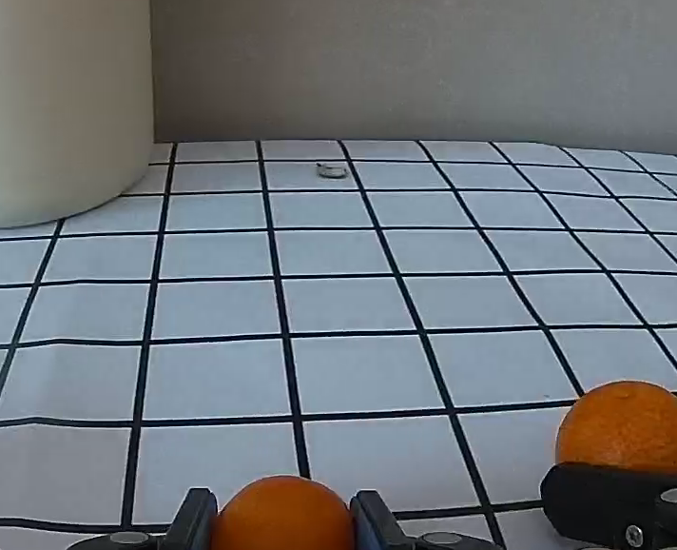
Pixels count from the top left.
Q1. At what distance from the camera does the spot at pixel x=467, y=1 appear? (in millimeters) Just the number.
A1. 403

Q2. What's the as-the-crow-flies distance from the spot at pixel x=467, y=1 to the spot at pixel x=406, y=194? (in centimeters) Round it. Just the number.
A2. 14

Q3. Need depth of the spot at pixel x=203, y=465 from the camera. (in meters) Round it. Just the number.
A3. 0.19

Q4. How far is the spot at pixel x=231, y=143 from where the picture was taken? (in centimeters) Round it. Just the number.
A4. 40

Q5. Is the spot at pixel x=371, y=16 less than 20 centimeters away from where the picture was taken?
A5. no

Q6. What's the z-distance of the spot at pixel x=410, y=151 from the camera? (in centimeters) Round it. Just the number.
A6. 41

